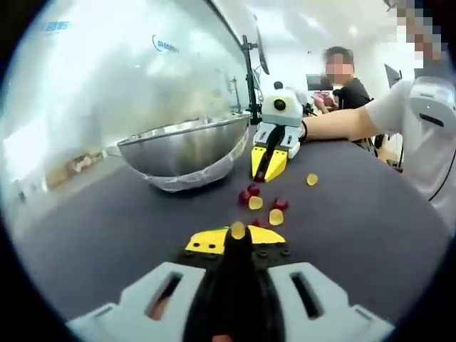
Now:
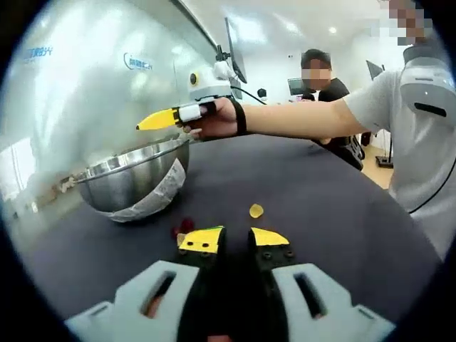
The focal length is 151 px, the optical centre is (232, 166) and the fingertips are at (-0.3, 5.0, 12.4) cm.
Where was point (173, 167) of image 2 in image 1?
[239, 136]
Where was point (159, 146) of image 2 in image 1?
[211, 119]
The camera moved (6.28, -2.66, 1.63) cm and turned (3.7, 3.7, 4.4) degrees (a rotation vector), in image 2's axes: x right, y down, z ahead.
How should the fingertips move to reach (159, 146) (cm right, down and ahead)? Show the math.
Same point in image 1: (211, 119)
Lens distortion: too large to triangulate
Estimated depth ≈ 27.8 cm
Right of the camera ≈ -14.8 cm
Down from the camera ≈ -4.0 cm
Offset = (right, down, depth) - fingertips = (-14.8, -4.0, 27.8) - (-0.3, 5.0, 12.4) = (-14.5, -9.0, 15.4) cm
Between the fingers? no
